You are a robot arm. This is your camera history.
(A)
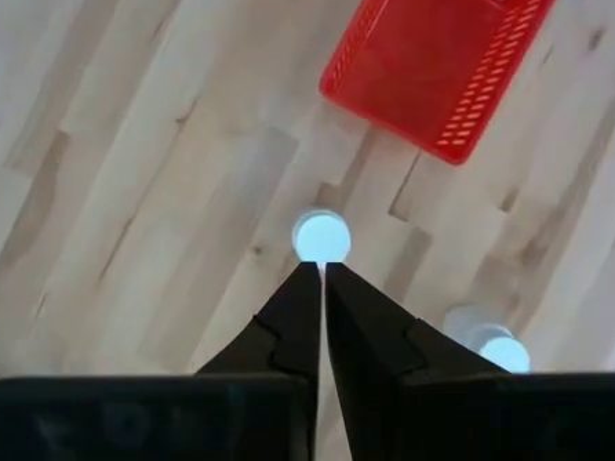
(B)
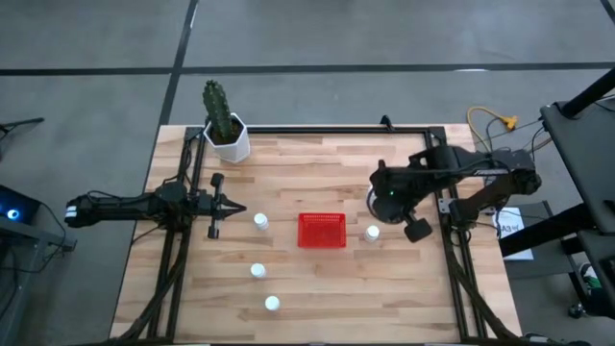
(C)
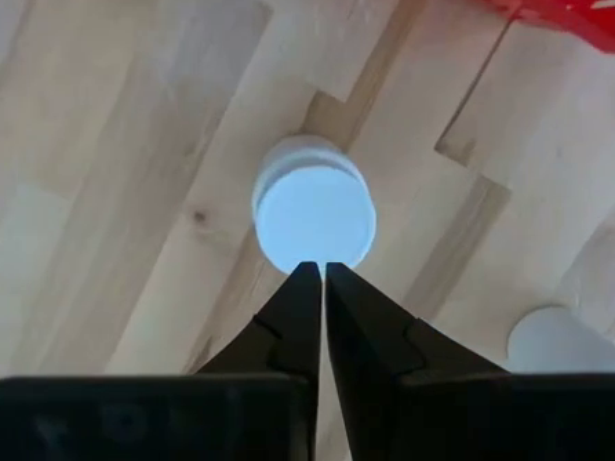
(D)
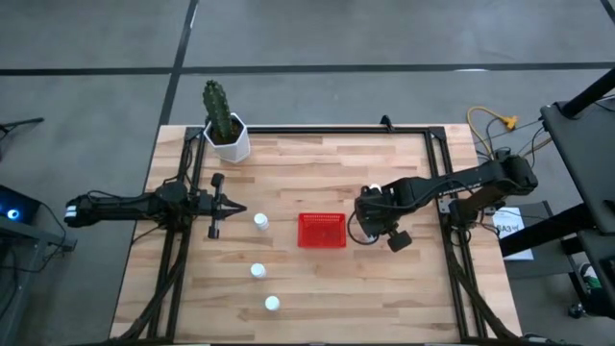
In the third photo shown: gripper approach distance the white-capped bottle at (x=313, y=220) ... 4.3 centimeters
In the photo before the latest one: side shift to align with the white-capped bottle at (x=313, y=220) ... Left 0.2 centimeters
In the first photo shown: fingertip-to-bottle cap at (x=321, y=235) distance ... 18.8 centimeters
